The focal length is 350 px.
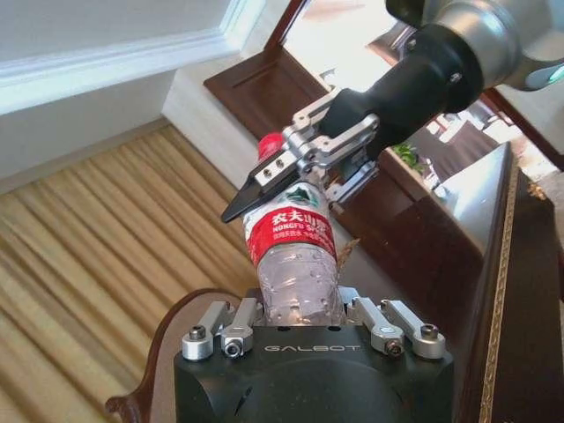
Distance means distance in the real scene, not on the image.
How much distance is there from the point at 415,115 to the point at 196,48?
2758 mm

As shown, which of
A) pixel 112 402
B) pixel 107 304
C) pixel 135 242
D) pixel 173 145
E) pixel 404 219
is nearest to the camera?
pixel 404 219

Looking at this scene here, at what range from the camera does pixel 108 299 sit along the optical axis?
219.9cm

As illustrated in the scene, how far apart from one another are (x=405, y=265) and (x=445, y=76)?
0.430m

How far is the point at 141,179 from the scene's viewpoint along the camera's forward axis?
2.770m

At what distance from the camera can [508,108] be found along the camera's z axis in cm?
200.4

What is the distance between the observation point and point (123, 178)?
2696 mm

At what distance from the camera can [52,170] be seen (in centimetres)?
238.8

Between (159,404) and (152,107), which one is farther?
(152,107)

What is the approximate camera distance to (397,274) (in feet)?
1.966

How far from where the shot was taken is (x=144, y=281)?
2375 mm

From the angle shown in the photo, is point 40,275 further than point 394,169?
No

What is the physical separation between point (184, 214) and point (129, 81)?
1079 millimetres

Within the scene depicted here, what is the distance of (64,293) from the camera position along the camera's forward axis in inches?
82.42

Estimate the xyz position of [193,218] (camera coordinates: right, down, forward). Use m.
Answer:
(-0.728, 0.015, 2.816)

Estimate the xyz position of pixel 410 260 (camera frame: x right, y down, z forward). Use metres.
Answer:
(0.225, 0.078, 0.613)

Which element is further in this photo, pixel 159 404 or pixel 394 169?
pixel 394 169

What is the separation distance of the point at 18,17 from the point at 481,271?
209.4 cm

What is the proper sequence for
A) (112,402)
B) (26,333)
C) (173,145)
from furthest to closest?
(173,145)
(26,333)
(112,402)

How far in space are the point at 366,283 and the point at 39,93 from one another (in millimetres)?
1908

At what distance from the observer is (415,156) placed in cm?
367.9

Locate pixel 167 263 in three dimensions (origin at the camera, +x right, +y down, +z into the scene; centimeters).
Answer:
(-83.9, 34.7, 252.1)

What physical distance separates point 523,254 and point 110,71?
2.272 metres
